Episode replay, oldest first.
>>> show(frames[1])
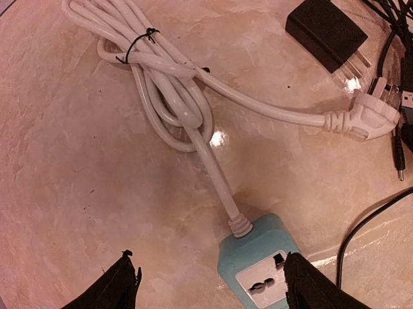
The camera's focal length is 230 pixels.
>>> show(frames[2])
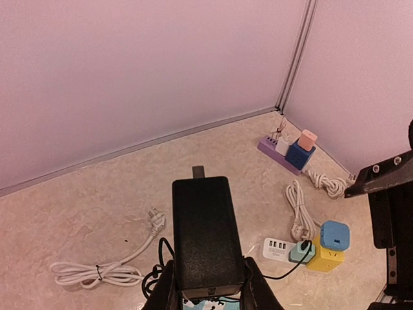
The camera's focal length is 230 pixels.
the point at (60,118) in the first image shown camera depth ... 17.4 cm
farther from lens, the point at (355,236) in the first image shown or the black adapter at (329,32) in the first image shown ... The point at (355,236) in the first image shown
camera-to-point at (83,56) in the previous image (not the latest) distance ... 17.1 cm
